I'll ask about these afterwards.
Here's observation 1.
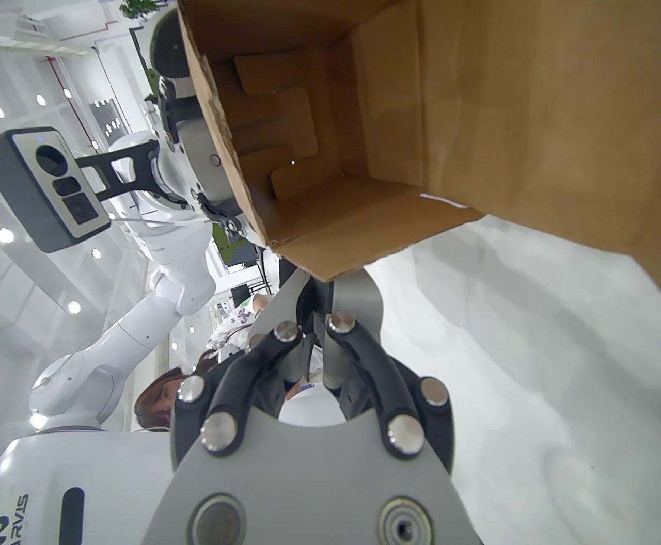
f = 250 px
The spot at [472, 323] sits 11 centimetres from the camera.
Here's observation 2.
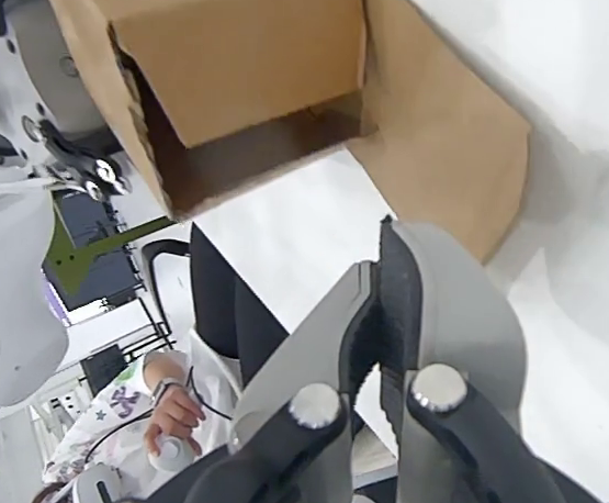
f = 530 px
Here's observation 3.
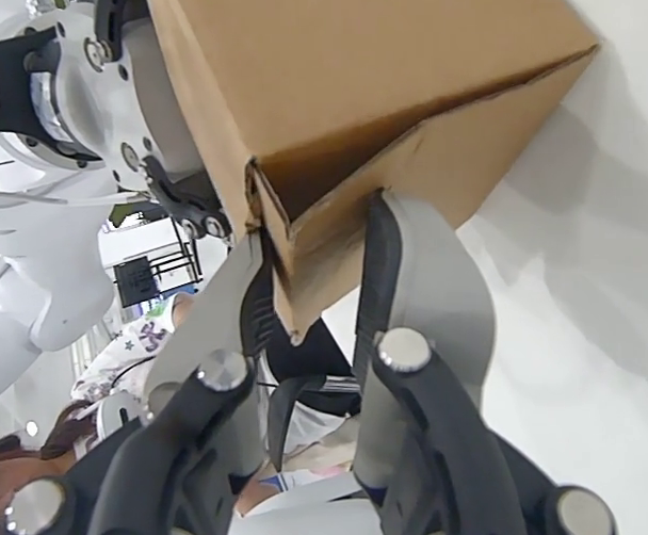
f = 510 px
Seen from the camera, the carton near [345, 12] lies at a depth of 10 centimetres.
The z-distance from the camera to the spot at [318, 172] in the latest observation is 10 centimetres.
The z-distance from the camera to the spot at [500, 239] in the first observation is 8 centimetres.
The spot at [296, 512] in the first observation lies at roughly 4 centimetres from the camera.
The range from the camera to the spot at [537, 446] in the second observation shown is 20 centimetres.
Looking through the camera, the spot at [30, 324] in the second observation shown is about 53 centimetres away.
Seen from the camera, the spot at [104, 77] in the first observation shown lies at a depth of 501 centimetres.
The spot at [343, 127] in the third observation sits 9 centimetres from the camera.
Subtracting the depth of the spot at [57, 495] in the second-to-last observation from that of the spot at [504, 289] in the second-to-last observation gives -82 centimetres.
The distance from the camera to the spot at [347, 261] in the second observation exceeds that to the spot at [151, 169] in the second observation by 12 centimetres.
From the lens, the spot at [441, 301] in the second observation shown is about 10 centimetres away.
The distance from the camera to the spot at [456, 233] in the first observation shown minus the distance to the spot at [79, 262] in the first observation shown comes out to -462 centimetres.
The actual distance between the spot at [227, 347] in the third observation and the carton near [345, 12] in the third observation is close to 7 centimetres.
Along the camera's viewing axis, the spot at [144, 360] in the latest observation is 101 centimetres out.
